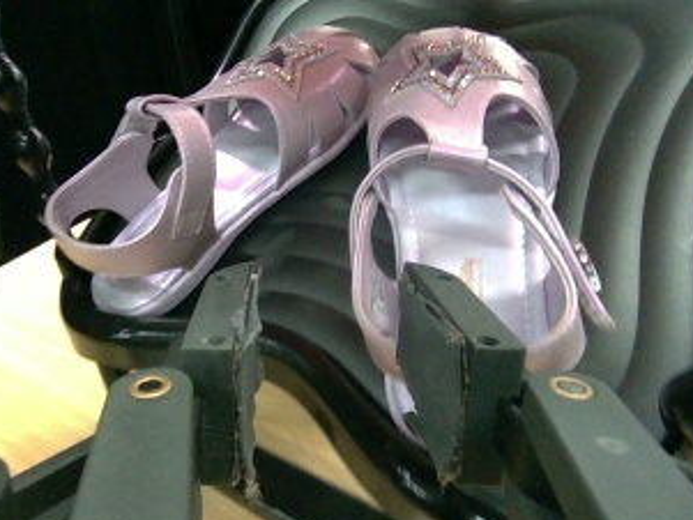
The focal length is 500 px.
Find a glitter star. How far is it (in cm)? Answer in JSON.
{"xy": [452, 63], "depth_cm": 18.1}
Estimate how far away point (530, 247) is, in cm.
17.3
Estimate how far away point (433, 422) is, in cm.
8.4
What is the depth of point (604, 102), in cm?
20.7
